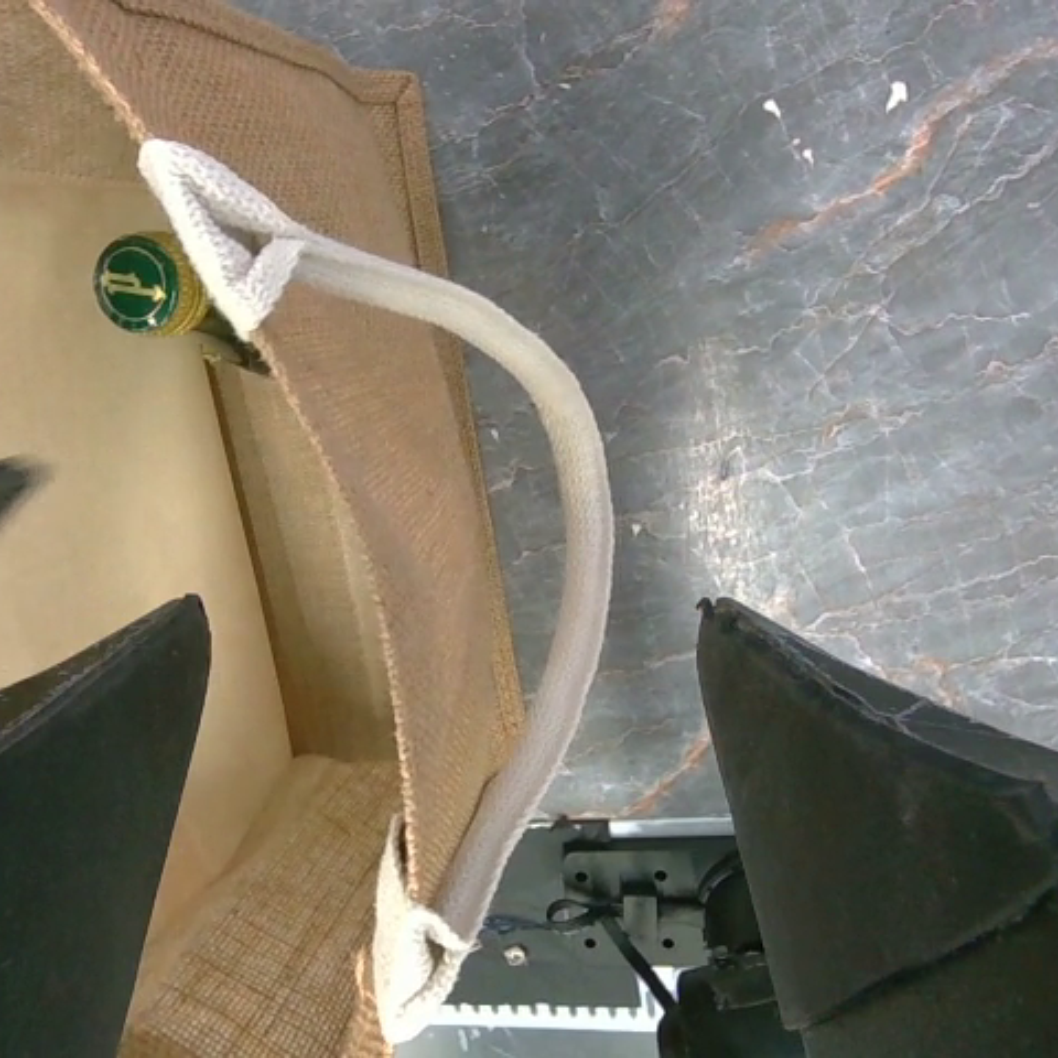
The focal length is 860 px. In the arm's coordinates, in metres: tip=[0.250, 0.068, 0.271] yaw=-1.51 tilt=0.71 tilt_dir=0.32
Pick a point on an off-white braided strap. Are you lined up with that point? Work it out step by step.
Off-white braided strap: pixel (419, 942)
Where the gripper would land if lowered vertically: (572, 458)
Offset right in the picture ≈ -0.006 m
Offset up in the picture ≈ -0.063 m
Picture right, in the arm's axes = (cos(yaw), sin(yaw)) = (cos(-1.51), sin(-1.51)) = (0.061, -0.998)
Picture up, in the arm's axes = (-sin(yaw), cos(yaw)) = (0.998, 0.061)
Move = offset right × picture right + offset up × picture up = -0.006 × (0.061, -0.998) + (-0.063) × (0.998, 0.061) = (-0.063, 0.002) m
Target = tip + move = (0.250, 0.068) + (-0.063, 0.002) = (0.187, 0.070) m
Length of the move = √((-0.063)² + 0.002²) = 0.063 m
Lined up (within 0.02 m)? 0.063 ≥ 0.02, so no
